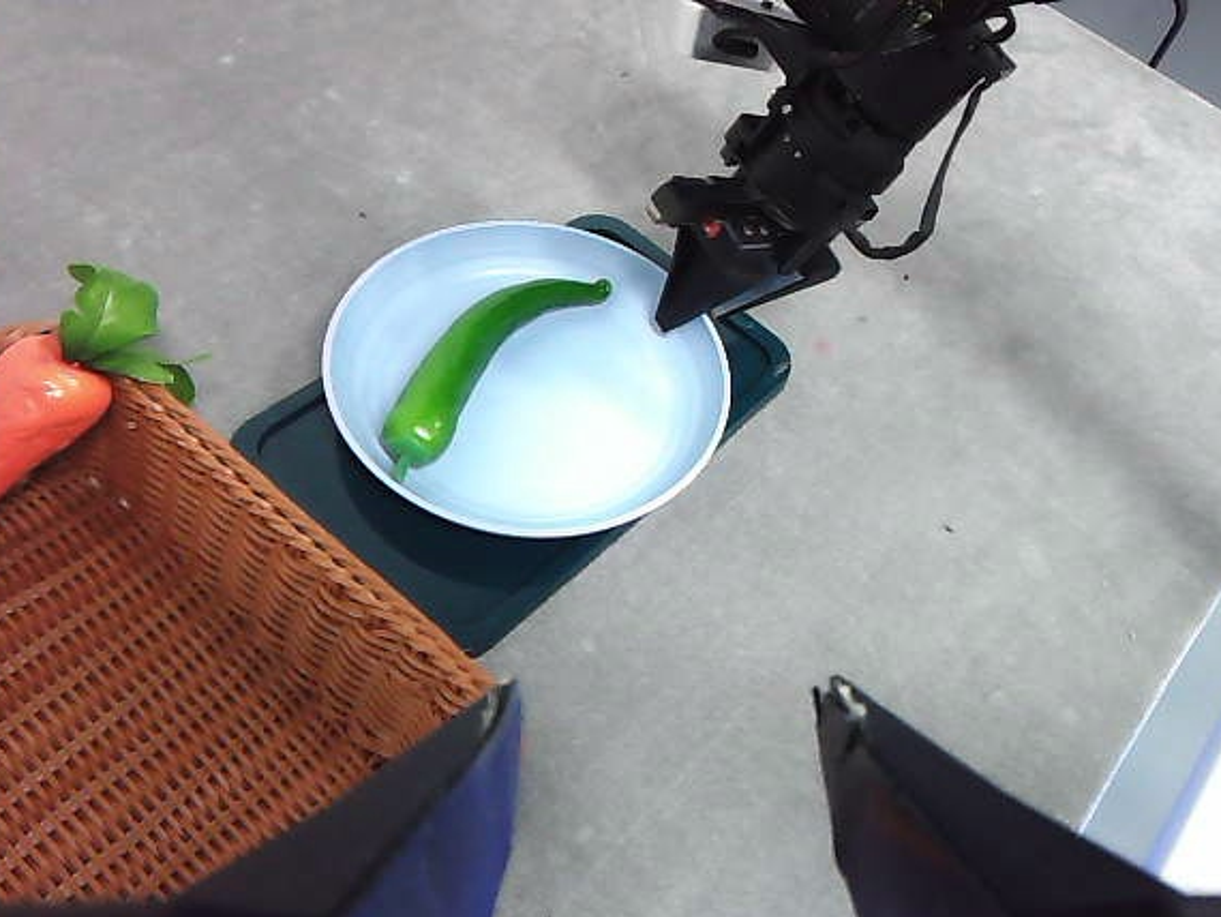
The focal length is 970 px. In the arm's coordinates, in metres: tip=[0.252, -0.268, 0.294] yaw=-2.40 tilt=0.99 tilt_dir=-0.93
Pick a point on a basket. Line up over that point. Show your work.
Basket: pixel (168, 643)
Spot straight below the gripper: below the image
Error right in the image ≈ -0.169 m
Error up in the image ≈ 0.136 m
Image right, in the arm's axes = (cos(yaw), sin(yaw)) = (cos(-2.40), sin(-2.40)) = (-0.737, -0.675)
Image up, in the arm's axes = (-sin(yaw), cos(yaw)) = (0.675, -0.737)
Move = error right * image right + error up * image up = -0.169 * (-0.737, -0.675) + 0.136 * (0.675, -0.737) = (0.216, 0.014) m
Goal = tip + move = (0.252, -0.268) + (0.216, 0.014) = (0.468, -0.254) m
Length of the move = sqrt(0.216^2 + 0.014^2) = 0.216 m
Lined up before moving (within 0.02 m)? 0.216 >= 0.02, so no
